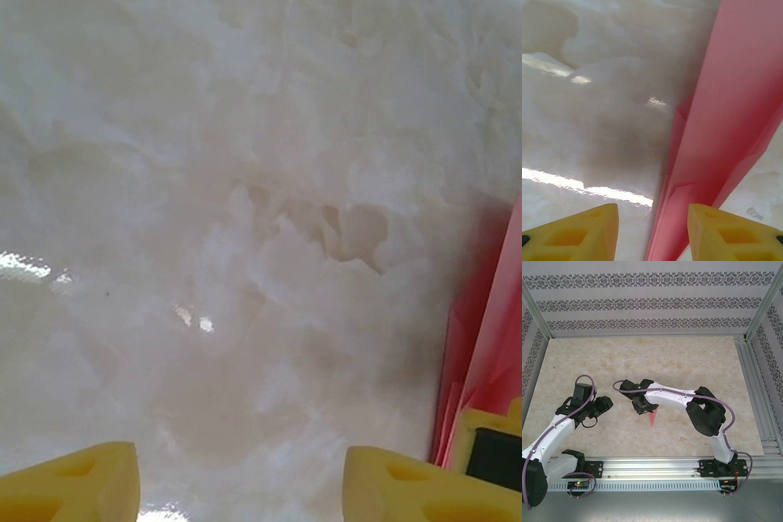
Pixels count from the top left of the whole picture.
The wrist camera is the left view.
the dart at pixel (514,311) depth from viewpoint: 11.5 inches
the spot at pixel (166,29) camera depth: 6.7 inches
foreground pick, the spot at pixel (388,224) vs the spot at pixel (209,388): the spot at pixel (209,388)
